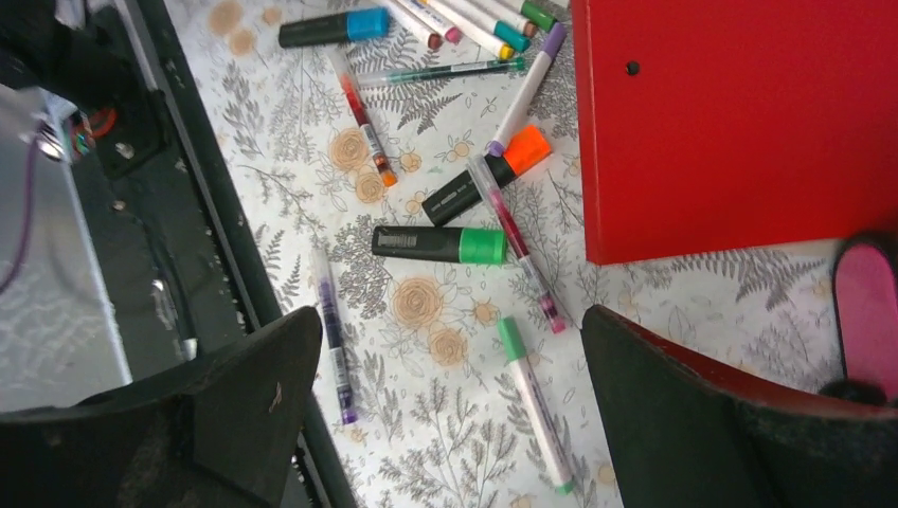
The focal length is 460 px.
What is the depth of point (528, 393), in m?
0.32
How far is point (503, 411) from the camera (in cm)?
32.8
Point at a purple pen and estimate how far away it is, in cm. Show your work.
Position in the image: (325, 280)
Endpoints: (317, 248), (350, 422)
Apparent size = √((350 - 317)² + (422 - 248)²) = 177 px
Real size ≈ 14.0 cm
Distance from the camera = focal length × real size / apparent size = 460 × 14.0 / 177 = 36.4 cm
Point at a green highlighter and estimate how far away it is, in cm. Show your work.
Position in the image: (472, 246)
Endpoints: (372, 240), (506, 247)
Apparent size = √((506 - 372)² + (247 - 240)²) = 134 px
Real size ≈ 10.6 cm
Distance from the camera = focal length × real size / apparent size = 460 × 10.6 / 134 = 36.4 cm
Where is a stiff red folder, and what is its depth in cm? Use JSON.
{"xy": [737, 92], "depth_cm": 25.5}
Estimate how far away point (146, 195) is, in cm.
43.6
